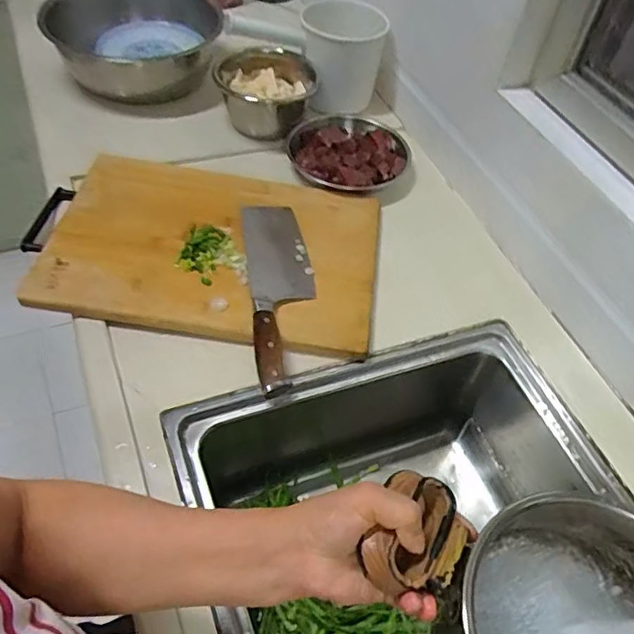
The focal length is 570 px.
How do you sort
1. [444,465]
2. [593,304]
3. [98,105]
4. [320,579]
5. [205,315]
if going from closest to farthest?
[320,579], [205,315], [593,304], [444,465], [98,105]

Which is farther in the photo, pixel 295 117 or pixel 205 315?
pixel 295 117

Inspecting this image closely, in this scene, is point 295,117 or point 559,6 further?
point 295,117

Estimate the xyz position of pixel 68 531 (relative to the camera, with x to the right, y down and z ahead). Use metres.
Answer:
(-0.148, 0.127, 0.326)

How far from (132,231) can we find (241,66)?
0.320 metres

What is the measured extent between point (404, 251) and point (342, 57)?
0.303 meters

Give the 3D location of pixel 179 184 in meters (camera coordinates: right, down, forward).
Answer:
(-0.185, -0.176, 0.776)

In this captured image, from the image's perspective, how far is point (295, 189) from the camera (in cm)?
80.2

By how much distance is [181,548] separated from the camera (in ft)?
1.086

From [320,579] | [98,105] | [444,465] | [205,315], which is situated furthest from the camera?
[98,105]

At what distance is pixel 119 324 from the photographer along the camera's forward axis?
63.7 centimetres

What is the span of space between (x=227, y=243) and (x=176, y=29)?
0.418 m

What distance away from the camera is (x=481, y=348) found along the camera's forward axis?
0.682 metres

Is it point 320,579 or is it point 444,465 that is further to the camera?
point 444,465

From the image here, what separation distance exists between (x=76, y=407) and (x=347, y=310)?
1.003m

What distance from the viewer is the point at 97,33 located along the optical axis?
34.57 inches

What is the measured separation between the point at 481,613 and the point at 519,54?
61.9 cm

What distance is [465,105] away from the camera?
0.791 m

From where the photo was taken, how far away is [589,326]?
713 millimetres

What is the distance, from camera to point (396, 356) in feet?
2.185

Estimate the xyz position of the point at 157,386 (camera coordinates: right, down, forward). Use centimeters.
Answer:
(-16.9, 7.5, 59.5)

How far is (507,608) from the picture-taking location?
14.90 inches

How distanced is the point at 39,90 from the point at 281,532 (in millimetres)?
819
